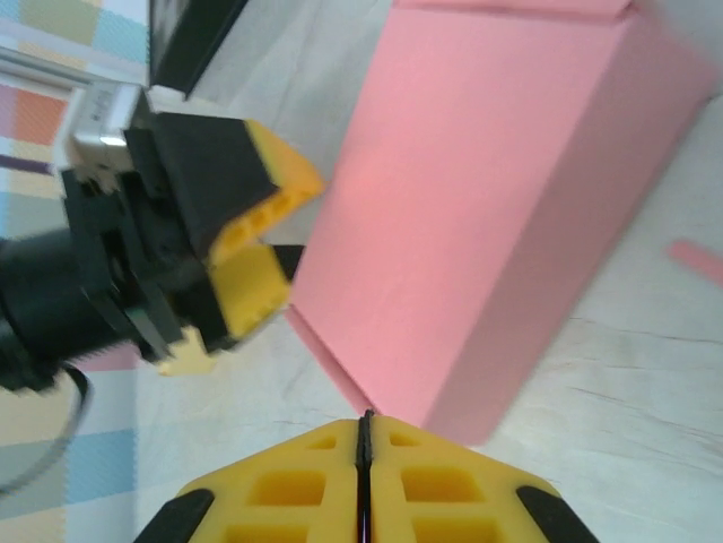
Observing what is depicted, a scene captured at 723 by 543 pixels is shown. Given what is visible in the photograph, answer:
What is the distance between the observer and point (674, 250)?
131 mm

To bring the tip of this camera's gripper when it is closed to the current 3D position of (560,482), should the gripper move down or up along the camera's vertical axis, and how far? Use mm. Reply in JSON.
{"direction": "down", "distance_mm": 37}

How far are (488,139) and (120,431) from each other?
2.290ft

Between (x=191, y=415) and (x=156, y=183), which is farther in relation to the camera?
(x=191, y=415)

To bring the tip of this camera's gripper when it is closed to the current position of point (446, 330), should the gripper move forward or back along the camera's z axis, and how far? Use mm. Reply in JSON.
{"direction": "forward", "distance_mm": 50}

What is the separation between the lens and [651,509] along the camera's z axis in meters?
0.13

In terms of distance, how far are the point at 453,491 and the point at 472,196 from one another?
0.09m

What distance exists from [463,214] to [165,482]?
1.632 feet

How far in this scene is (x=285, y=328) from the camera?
1.008ft

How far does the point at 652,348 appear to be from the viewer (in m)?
0.13

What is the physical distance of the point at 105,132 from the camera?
20.3 centimetres

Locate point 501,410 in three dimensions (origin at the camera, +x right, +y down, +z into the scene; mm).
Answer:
(55, 52, 168)

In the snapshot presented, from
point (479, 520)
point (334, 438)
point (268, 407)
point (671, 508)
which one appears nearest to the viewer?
point (479, 520)

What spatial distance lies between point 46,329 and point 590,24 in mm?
205

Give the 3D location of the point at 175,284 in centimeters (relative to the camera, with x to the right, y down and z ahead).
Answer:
(-6.5, 0.4, 16.0)

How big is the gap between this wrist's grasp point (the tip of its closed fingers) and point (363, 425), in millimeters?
12

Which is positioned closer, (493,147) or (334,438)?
(334,438)

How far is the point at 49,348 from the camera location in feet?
0.56

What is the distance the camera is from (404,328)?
0.516 feet

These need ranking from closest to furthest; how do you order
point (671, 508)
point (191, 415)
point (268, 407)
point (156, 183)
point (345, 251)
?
point (671, 508)
point (156, 183)
point (345, 251)
point (268, 407)
point (191, 415)

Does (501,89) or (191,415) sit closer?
(501,89)

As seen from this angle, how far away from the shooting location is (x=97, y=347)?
183 mm

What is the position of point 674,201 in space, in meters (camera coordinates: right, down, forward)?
(0.096, -0.021, 0.132)

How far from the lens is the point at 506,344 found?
0.15 metres

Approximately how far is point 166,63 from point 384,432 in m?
0.51

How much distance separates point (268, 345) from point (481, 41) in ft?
0.81

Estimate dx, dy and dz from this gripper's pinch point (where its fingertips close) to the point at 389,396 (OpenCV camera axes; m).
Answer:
(0.010, 0.010, 0.068)
